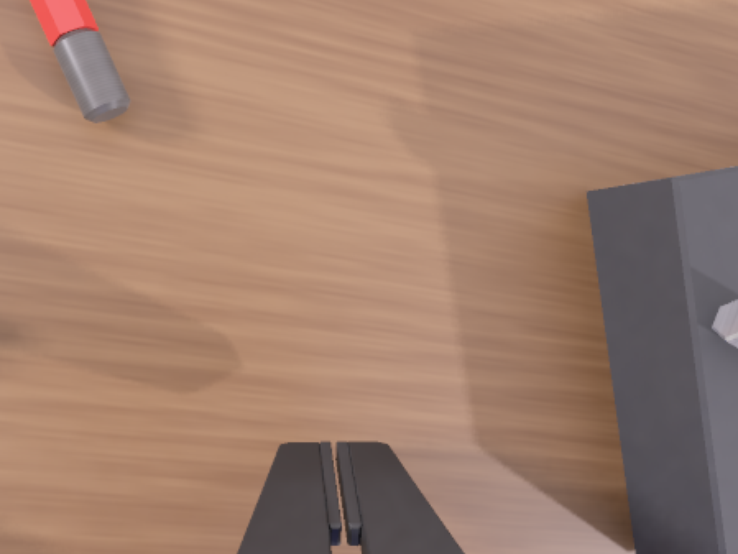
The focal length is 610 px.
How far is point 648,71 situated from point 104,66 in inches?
4.46

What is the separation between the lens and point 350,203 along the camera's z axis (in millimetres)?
117

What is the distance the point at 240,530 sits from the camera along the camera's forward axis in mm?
110

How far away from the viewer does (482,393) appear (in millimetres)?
128

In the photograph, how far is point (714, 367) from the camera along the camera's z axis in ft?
0.391

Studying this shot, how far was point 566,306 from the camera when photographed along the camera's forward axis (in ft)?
0.443

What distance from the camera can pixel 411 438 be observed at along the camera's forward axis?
0.123m

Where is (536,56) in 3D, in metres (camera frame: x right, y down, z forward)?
(0.033, -0.045, 0.131)

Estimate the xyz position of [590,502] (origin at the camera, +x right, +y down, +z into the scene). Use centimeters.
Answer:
(4.6, 4.8, 13.8)

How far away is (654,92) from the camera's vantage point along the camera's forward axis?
142mm

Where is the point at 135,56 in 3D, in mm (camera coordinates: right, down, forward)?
(-41, -39, 101)

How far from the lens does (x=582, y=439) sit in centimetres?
13.7

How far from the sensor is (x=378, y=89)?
0.388 ft
